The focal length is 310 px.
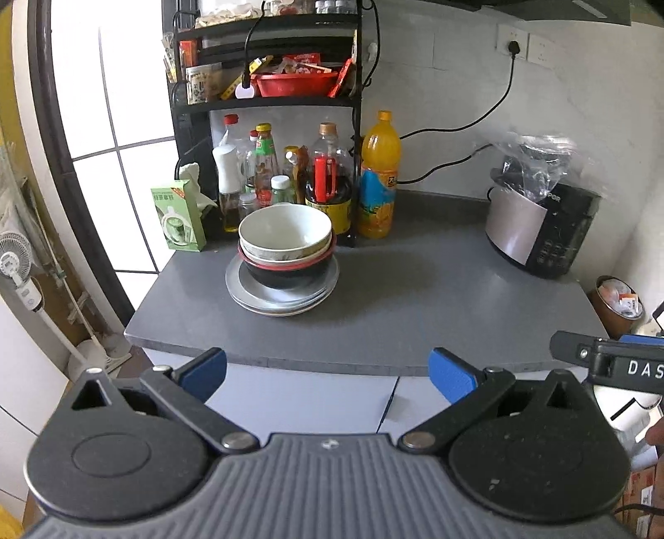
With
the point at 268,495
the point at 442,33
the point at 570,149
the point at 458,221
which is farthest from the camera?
the point at 458,221

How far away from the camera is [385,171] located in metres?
0.584

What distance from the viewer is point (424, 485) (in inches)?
1.76

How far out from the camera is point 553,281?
1.935 feet

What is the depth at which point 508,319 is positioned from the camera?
513mm

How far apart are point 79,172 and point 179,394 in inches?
45.16

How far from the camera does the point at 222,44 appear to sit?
1.742 ft

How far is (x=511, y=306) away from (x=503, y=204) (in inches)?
8.94

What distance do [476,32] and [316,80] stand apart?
420 mm

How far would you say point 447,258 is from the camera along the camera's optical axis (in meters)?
0.645

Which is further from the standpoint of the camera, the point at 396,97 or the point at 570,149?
the point at 396,97

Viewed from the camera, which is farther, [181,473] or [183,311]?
[183,311]

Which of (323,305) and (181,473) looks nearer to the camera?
(181,473)

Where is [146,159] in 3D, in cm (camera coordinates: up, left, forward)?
(35.0, 54.6, 76.0)

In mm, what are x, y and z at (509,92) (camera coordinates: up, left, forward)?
(459, -452, 569)

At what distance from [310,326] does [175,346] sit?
238 millimetres

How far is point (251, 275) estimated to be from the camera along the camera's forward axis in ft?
1.664

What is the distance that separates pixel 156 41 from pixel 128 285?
3.211 feet

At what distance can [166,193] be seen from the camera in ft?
1.812

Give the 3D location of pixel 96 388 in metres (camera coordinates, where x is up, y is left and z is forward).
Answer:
(-0.035, 0.071, 0.071)

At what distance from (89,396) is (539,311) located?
685mm

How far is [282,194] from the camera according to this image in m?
0.628

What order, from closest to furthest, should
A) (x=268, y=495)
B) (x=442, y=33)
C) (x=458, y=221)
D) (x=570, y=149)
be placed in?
1. (x=268, y=495)
2. (x=570, y=149)
3. (x=442, y=33)
4. (x=458, y=221)
